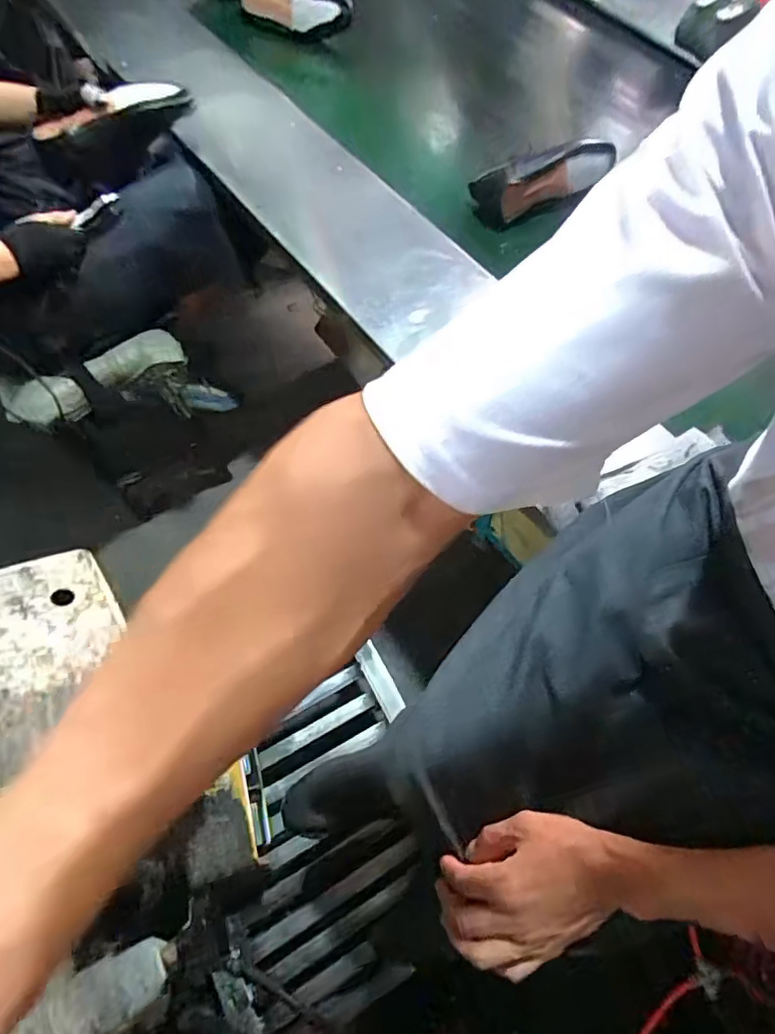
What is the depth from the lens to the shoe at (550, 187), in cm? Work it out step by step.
Edges: (473, 210), (615, 147)
Physical size across the line of sight ≈ 26.5 cm
Size in pixels = √((615 - 473)² + (210 - 147)²) = 155 px
Focal length ≈ 570 px
Distance = focal length · physical size / size in pixels = 570 · 26.5 / 155 = 97.5 cm
